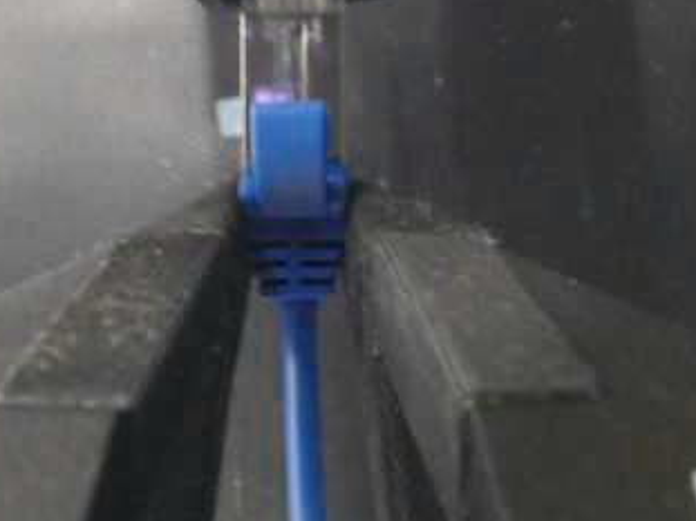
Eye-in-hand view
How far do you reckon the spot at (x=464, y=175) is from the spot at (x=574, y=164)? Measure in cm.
1.7 centimeters
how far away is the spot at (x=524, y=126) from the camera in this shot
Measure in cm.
23.5 centimeters
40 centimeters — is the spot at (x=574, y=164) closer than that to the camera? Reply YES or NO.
YES
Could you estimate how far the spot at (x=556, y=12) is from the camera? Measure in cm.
23.8 centimeters
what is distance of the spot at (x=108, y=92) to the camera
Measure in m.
0.243 meters
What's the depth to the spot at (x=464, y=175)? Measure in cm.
23.5 centimeters
